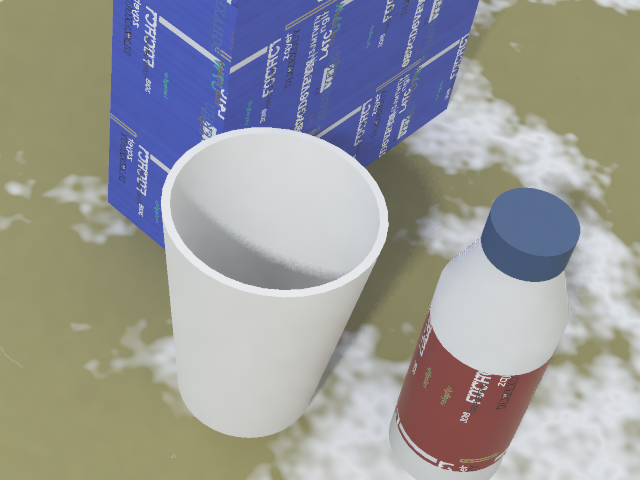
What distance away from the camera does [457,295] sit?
0.426 metres

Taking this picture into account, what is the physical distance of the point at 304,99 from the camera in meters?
0.510

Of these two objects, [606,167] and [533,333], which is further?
[606,167]

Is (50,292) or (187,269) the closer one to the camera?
(187,269)

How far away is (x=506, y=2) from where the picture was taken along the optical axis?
70.7 cm

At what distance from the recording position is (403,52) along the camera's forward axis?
557 mm

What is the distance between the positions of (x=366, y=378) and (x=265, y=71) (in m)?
0.137

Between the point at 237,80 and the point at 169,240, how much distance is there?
2.85 inches

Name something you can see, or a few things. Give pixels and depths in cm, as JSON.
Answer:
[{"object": "cup", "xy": [267, 239], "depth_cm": 49.4}]

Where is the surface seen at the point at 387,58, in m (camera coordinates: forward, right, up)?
(0.548, 0.029, 0.079)

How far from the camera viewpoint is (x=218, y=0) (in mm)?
435

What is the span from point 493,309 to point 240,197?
113 mm

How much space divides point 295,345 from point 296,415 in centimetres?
6.6

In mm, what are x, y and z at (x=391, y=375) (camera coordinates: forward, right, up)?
(525, 30, -57)

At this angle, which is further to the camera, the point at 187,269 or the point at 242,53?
the point at 242,53

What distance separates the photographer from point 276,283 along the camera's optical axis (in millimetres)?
508

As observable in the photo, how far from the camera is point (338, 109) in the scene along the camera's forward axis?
541mm

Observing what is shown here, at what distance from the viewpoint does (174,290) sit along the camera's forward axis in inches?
17.45
